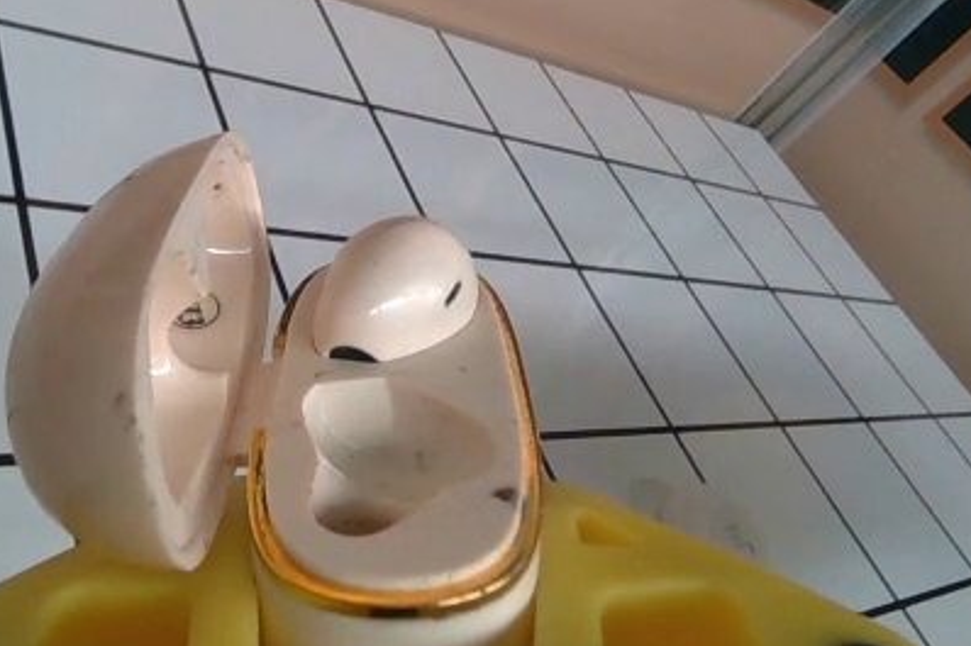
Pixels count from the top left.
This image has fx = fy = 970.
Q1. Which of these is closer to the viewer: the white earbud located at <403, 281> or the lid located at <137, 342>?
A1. lid

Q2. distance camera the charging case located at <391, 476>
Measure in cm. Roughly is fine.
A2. 8

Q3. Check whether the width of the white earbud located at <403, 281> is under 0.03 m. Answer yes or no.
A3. Yes

